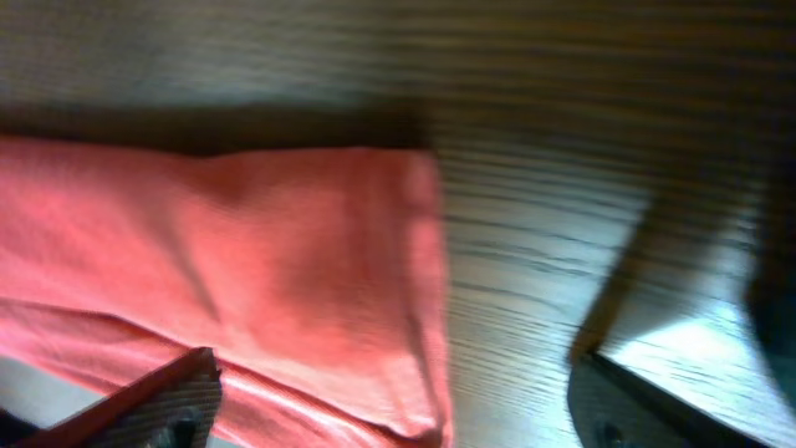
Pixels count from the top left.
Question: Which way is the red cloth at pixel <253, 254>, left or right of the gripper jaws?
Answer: left

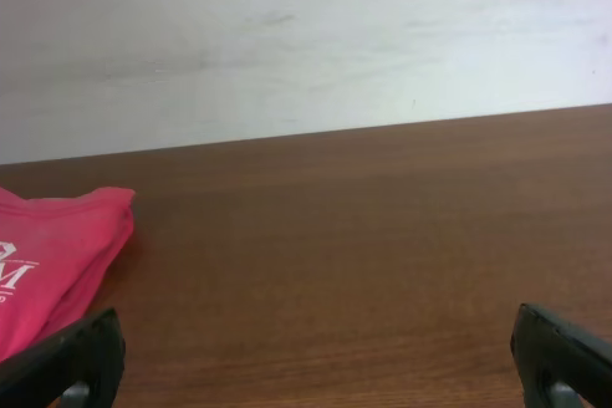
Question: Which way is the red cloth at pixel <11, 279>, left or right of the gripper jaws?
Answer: left

